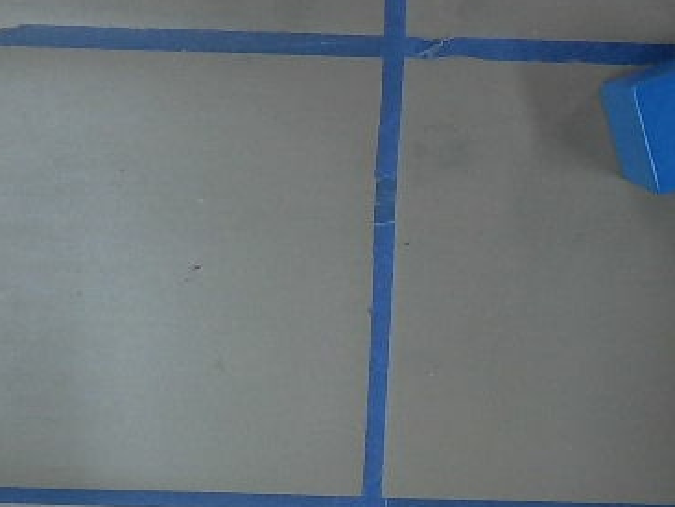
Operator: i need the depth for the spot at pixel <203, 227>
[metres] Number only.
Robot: 0.429
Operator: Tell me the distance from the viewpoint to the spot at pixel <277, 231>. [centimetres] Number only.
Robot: 42.9
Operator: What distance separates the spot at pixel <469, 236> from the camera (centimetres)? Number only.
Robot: 42.8
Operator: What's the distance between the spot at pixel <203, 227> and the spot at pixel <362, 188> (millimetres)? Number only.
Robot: 81
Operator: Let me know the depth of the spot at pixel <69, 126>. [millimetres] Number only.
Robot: 420
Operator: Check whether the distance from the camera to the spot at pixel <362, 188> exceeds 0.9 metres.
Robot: No.
